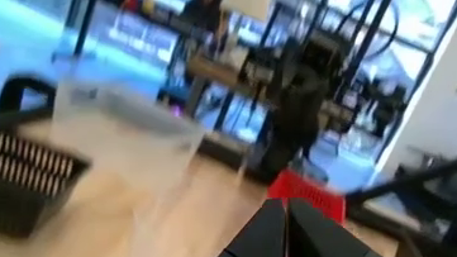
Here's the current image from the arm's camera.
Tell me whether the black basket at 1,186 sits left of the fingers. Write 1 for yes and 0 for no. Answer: 1
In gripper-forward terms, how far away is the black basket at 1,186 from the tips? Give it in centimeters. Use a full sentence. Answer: Depth-wise, along the approach, the black basket at 1,186 lies in front of the fingers by 21.0 cm.
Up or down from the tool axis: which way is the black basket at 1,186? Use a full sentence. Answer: In the gripper frame, pointing straight at the black basket at 1,186 requires the gripper to move down.
